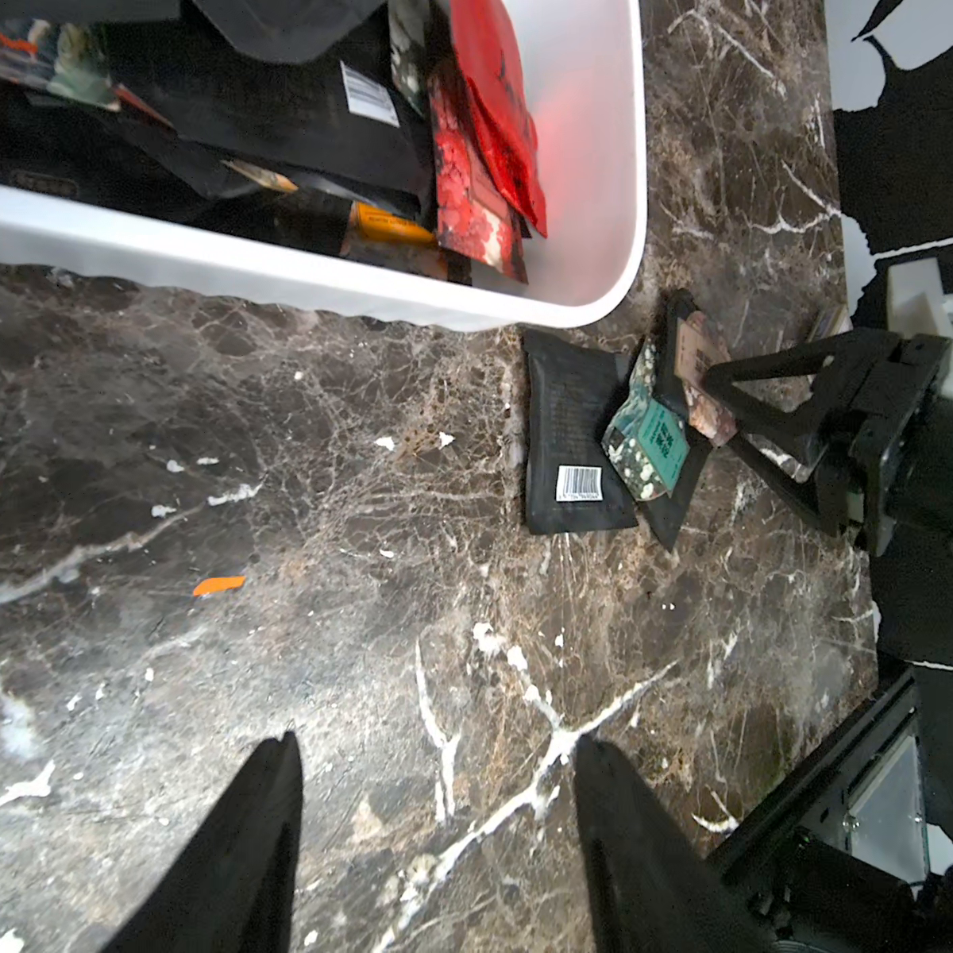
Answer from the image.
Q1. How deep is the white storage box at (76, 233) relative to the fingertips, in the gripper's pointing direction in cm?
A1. 4.3

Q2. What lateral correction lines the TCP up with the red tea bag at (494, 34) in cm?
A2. right 1.4

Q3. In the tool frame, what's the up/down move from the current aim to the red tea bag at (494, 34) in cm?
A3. up 12.7

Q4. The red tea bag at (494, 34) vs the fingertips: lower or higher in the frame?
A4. higher

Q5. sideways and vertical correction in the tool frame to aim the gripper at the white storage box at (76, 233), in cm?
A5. left 6.9, up 7.9

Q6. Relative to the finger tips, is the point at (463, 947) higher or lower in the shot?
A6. lower

